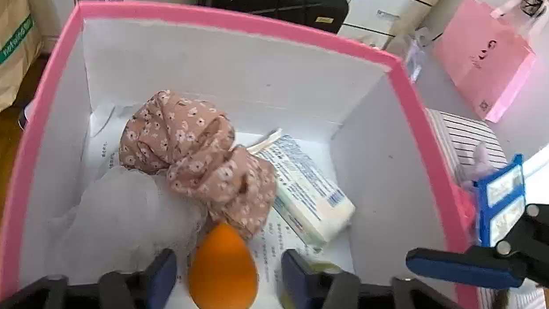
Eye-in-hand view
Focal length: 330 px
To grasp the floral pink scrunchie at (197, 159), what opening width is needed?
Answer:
4.9 centimetres
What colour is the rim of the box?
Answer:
Pink
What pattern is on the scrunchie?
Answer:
It has a pattern of small pale flowers.
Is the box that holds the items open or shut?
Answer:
Open
